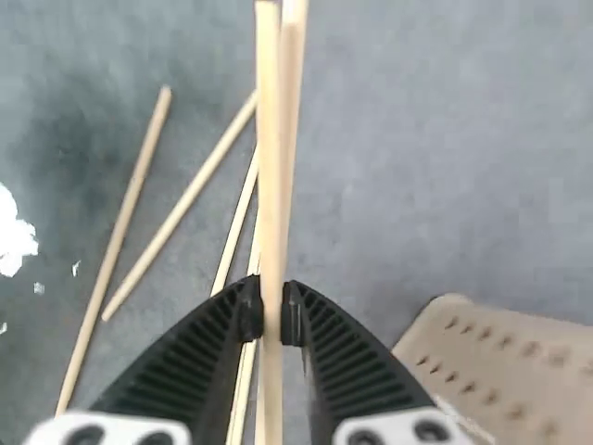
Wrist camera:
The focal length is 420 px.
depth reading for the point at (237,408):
24.9 cm
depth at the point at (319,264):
27.0 cm
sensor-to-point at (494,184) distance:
29.3 cm
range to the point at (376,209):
27.9 cm
